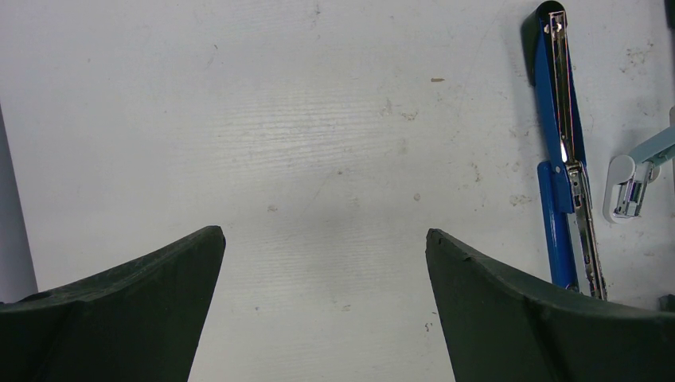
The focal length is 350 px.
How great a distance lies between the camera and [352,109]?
1.042 feet

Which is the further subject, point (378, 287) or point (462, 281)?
point (378, 287)

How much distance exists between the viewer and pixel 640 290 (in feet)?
1.14

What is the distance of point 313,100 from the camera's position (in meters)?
0.32

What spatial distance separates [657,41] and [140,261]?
45.5 cm

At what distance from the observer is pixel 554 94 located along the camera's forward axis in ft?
0.97

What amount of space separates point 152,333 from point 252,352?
0.27 meters

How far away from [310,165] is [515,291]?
256mm

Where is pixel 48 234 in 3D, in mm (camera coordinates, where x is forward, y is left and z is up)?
(318, 268, -37)

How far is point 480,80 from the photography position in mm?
320

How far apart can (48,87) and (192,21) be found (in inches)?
5.57

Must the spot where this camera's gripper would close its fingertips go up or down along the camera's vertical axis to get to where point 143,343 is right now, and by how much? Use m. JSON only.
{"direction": "down", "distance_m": 0.021}

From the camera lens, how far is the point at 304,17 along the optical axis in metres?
0.31

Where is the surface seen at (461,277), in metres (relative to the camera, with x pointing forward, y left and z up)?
(0.107, -0.039, -0.026)

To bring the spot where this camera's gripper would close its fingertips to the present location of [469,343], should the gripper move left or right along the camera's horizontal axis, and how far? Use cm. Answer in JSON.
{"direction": "right", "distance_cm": 4.5}

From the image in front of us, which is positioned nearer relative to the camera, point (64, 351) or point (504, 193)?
point (64, 351)

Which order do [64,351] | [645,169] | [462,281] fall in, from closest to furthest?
1. [64,351]
2. [462,281]
3. [645,169]

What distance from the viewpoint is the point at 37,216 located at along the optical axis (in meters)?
0.32

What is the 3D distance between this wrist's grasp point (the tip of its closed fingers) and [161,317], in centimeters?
7.1

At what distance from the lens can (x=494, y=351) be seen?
0.08 m

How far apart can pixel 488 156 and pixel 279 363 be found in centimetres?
28.6

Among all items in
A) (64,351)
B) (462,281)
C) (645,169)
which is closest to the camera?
(64,351)

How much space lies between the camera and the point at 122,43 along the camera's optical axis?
0.30 m

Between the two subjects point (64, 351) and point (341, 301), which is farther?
point (341, 301)

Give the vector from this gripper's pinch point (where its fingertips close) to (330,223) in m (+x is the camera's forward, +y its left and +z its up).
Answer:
(0.178, -0.001, -0.010)

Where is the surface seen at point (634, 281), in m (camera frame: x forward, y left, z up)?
(0.345, -0.303, -0.087)

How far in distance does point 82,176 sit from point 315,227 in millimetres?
220
